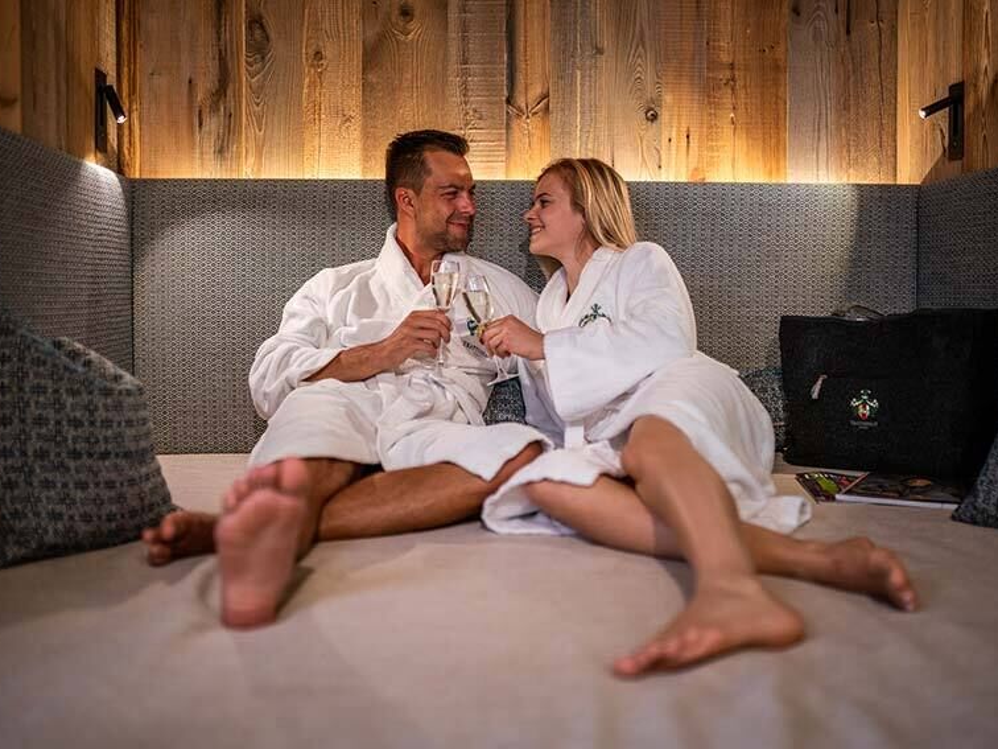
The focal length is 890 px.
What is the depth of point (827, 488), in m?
2.002
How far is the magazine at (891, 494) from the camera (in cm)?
193.6
